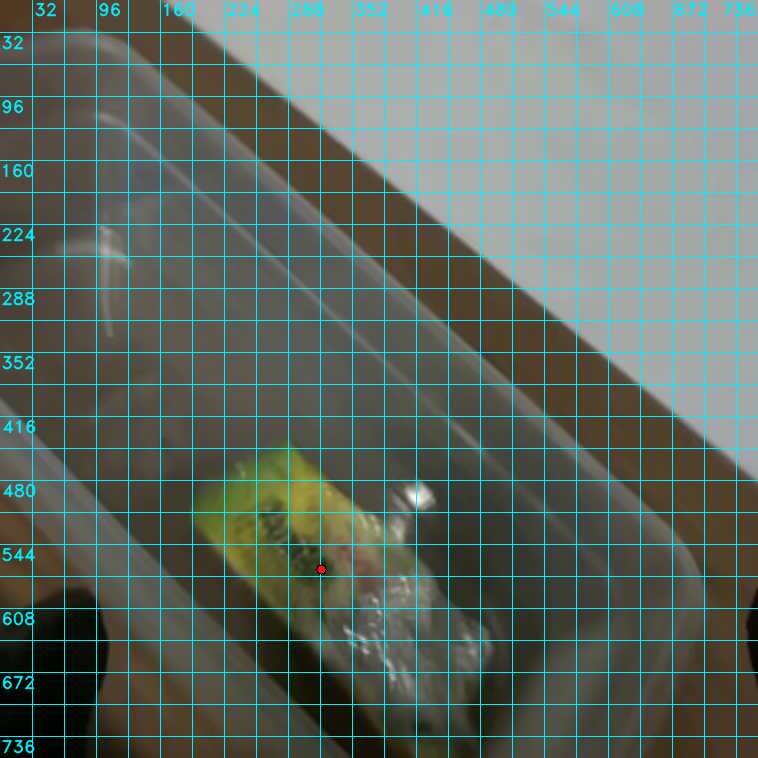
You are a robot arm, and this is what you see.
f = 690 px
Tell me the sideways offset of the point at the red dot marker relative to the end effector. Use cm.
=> Left 4.2 centimeters
